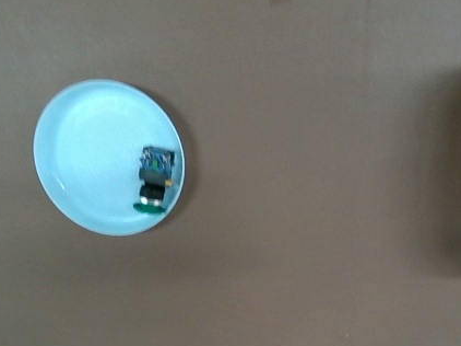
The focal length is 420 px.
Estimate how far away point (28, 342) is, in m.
0.616
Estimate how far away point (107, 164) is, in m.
0.526
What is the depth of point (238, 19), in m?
0.467
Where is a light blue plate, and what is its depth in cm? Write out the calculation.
Pixel: (94, 128)
Opposite edges: (109, 80), (109, 234)
Size in pixels = 234 - 80 = 154 px
Real size ≈ 18.7 cm
Distance from the camera = focal length × real size / size in pixels = 420 × 18.7 / 154 = 51.0 cm
